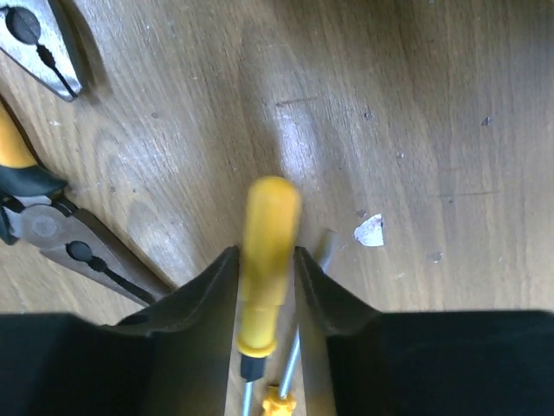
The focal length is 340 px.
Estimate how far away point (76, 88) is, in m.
0.12
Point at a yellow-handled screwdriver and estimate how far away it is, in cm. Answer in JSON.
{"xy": [273, 204], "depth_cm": 13.5}
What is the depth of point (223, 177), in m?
0.14
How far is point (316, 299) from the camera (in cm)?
8.8
